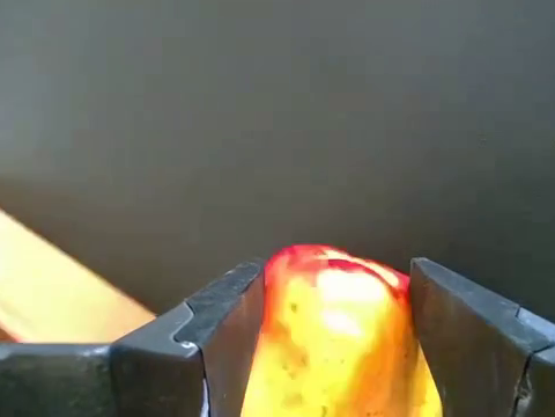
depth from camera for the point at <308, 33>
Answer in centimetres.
About 18.2 cm from the camera.
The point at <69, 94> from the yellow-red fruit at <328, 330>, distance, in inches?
Estimated: 8.4 in.
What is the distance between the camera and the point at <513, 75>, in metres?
The camera is 0.153 m from the point at <513, 75>.
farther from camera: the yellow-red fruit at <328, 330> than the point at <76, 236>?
nope
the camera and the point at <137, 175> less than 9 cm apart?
nope
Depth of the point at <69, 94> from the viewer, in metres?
It's 0.227 m away.
